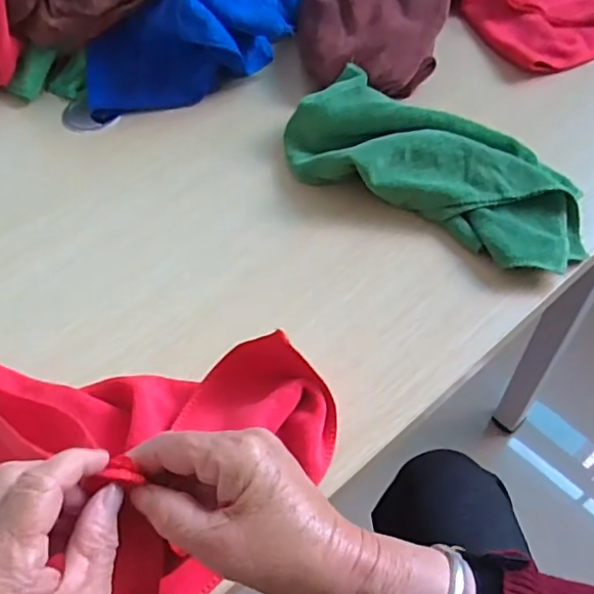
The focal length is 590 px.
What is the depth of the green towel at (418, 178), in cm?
54.1
